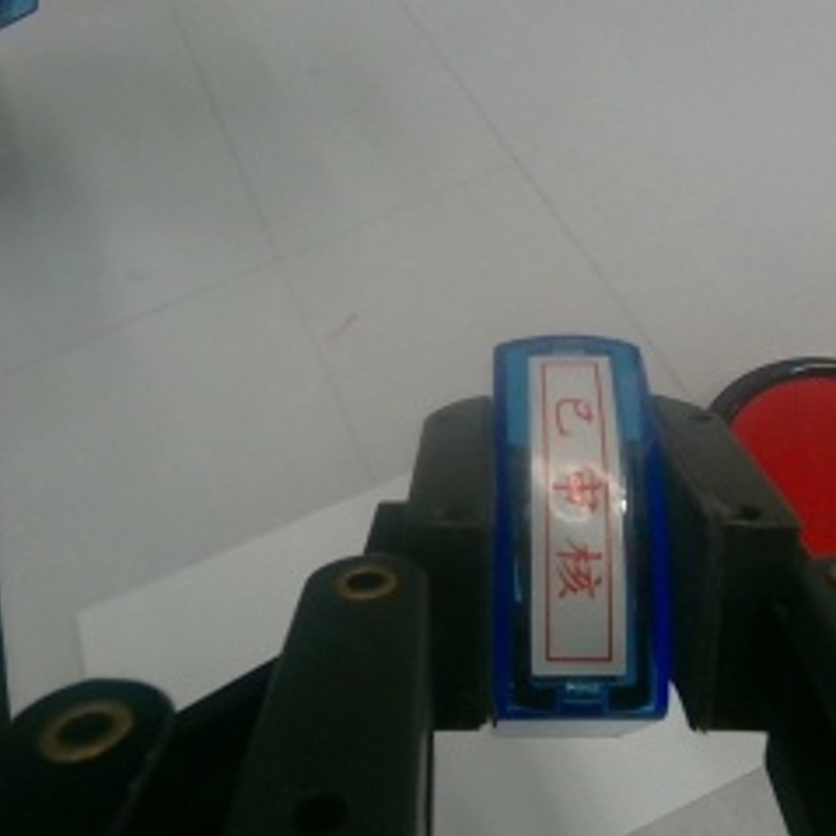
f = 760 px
**What's your best estimate of how long the white label is?
1: 23 mm 2: 38 mm**
2

**What's the grasp width for the white label?**
10 mm

**Please tell me the depth of the white label as seen from the camera.
1: 86 mm 2: 26 mm 3: 47 mm**
1

